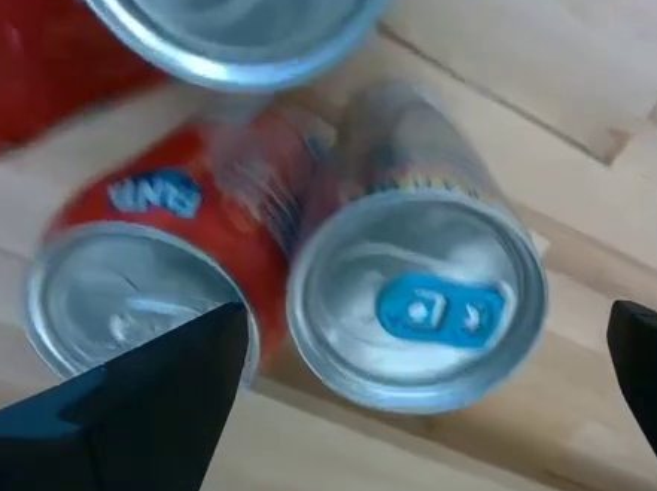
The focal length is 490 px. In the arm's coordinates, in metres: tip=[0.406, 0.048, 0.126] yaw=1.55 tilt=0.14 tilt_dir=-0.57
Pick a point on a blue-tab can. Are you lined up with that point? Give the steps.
Blue-tab can: at (416, 302)
Going straight down, the gripper lands at: (436, 332)
Offset right in the picture ≈ -0.004 m
Offset up in the picture ≈ 0.013 m
Picture right, in the arm's axes = (cos(yaw), sin(yaw)) = (cos(1.55), sin(1.55)) = (0.021, 1.000)
Picture up, in the arm's axes = (-sin(yaw), cos(yaw)) = (-1.000, 0.021)
Move = offset right × picture right + offset up × picture up = -0.004 × (0.021, 1.000) + 0.013 × (-1.000, 0.021) = (-0.013, -0.004) m
Target = tip + move = (0.406, 0.048) + (-0.013, -0.004) = (0.393, 0.044) m
Length of the move = √((-0.013)² + (-0.004)²) = 0.014 m
Lined up (within 0.02 m)? 0.014 < 0.02, so yes
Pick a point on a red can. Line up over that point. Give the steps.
Red can: at (51, 55)
Going straight down, the gripper lands at: (436, 332)
Offset right in the picture ≈ -0.082 m
Offset up in the picture ≈ 0.056 m
Picture right, in the arm's axes = (cos(yaw), sin(yaw)) = (cos(1.55), sin(1.55)) = (0.021, 1.000)
Picture up, in the arm's axes = (-sin(yaw), cos(yaw)) = (-1.000, 0.021)
Move = offset right × picture right + offset up × picture up = -0.082 × (0.021, 1.000) + 0.056 × (-1.000, 0.021) = (-0.058, -0.081) m
Target = tip + move = (0.406, 0.048) + (-0.058, -0.081) = (0.348, -0.033) m
Length of the move = √((-0.058)² + (-0.081)²) = 0.100 m
Lined up before moving (within 0.02 m)? 0.100 ≥ 0.02, so no
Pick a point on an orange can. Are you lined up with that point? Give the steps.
Orange can: at (140, 284)
Going straight down, the gripper lands at: (436, 332)
Offset right in the picture ≈ -0.064 m
Offset up in the picture ≈ 0.012 m
Picture right, in the arm's axes = (cos(yaw), sin(yaw)) = (cos(1.55), sin(1.55)) = (0.021, 1.000)
Picture up, in the arm's axes = (-sin(yaw), cos(yaw)) = (-1.000, 0.021)
Move = offset right × picture right + offset up × picture up = -0.064 × (0.021, 1.000) + 0.012 × (-1.000, 0.021) = (-0.013, -0.064) m
Target = tip + move = (0.406, 0.048) + (-0.013, -0.064) = (0.393, -0.016) m
Length of the move = √((-0.013)² + (-0.064)²) = 0.065 m
Lined up (within 0.02 m)? 0.065 ≥ 0.02, so no
